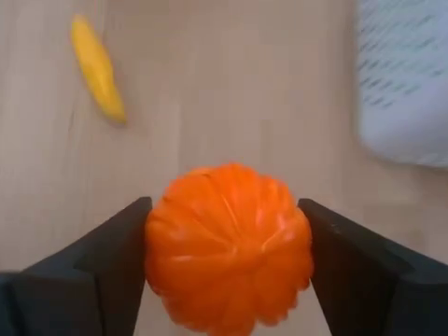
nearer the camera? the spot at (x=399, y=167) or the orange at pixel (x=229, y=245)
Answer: the orange at pixel (x=229, y=245)
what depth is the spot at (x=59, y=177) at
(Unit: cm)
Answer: 15cm
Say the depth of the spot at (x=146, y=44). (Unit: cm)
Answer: 18cm
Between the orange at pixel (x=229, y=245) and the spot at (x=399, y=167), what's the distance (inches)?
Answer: 6in
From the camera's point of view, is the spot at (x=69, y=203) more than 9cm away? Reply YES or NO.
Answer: YES
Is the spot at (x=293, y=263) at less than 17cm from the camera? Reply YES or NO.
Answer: YES
